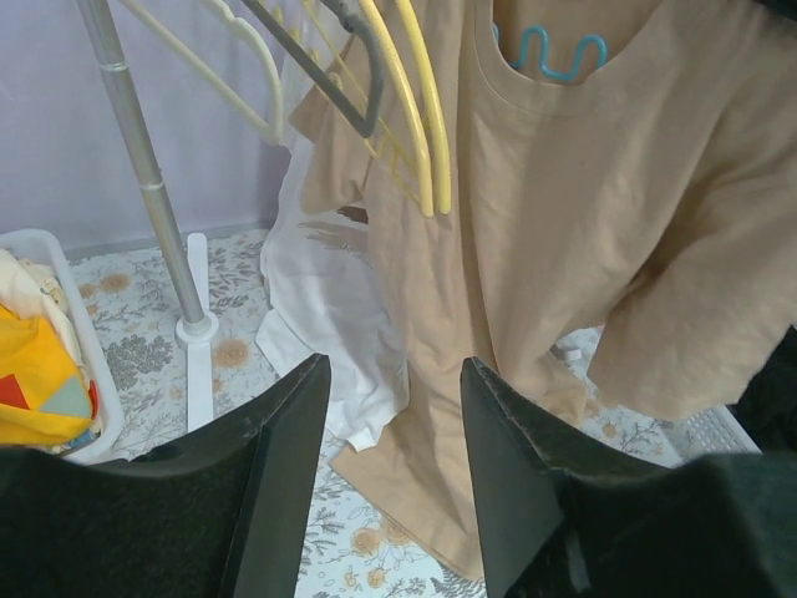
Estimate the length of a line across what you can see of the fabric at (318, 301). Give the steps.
Physical span ≈ 39.3 cm
Endpoints: (285, 179), (358, 449)
Apparent span = √((358 - 285)² + (449 - 179)²) = 280 px
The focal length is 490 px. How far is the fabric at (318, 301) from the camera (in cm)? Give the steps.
Depth = focal length · physical span / apparent span = 490 · 39.3 / 280 = 68.8 cm
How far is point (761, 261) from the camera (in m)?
0.322
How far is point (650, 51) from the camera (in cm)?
30.4
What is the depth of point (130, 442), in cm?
56.6
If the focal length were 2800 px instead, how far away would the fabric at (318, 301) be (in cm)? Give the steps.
Depth = focal length · physical span / apparent span = 2800 · 39.3 / 280 = 393.0 cm
